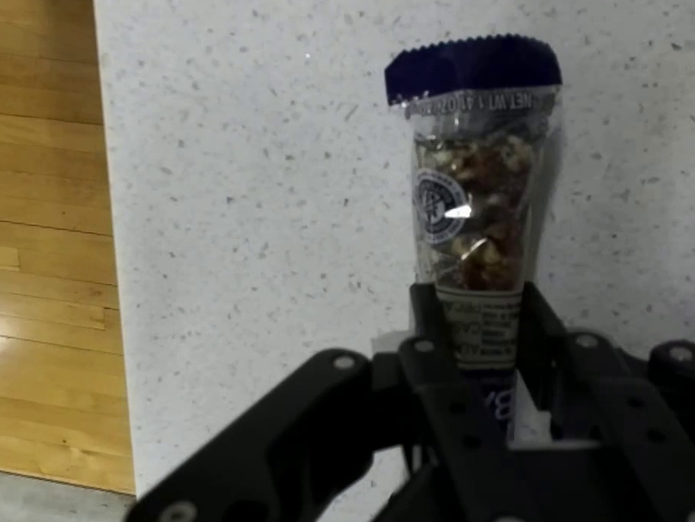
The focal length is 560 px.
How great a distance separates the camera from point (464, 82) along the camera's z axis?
0.136 m

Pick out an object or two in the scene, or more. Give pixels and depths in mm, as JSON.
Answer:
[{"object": "wrapped bar", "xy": [478, 213], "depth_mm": 145}]

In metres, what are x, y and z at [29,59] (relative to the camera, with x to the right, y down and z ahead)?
(-0.631, -0.400, 1.136)

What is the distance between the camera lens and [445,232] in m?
0.149

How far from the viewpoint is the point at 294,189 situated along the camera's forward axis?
0.656 ft

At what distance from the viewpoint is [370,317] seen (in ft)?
0.694

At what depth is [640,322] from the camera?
0.631 feet

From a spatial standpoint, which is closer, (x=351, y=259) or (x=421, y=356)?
(x=421, y=356)

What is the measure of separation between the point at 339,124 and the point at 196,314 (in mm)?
96

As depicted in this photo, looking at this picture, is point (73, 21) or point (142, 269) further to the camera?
point (73, 21)

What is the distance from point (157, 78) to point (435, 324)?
132 millimetres

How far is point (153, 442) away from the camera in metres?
0.253

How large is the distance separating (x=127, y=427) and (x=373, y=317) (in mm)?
1395

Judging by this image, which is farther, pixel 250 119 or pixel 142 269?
pixel 142 269

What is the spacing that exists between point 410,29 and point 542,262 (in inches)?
3.52

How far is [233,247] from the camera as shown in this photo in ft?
0.696

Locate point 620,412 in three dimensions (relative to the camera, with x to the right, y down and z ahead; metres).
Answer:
(0.046, 0.026, 0.092)

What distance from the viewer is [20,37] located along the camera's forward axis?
3.687 ft
